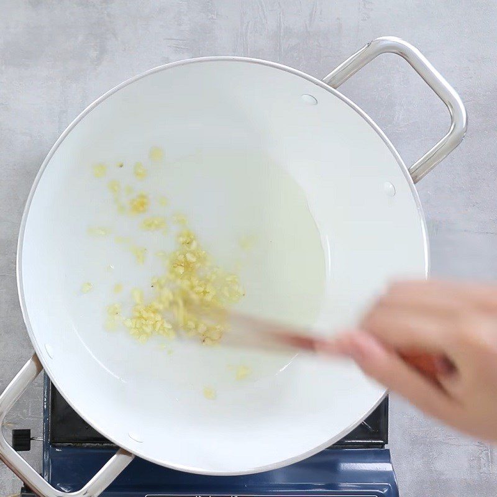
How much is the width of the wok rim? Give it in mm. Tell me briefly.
Just about 313 millimetres.
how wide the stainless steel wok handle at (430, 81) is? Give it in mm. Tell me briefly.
Probably around 101 millimetres.
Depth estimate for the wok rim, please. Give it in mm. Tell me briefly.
About 662 millimetres from the camera.
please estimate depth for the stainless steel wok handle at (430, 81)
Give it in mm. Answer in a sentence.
It's roughly 660 millimetres from the lens.
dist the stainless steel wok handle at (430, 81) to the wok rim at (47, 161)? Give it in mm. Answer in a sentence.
That's roughly 293 millimetres.
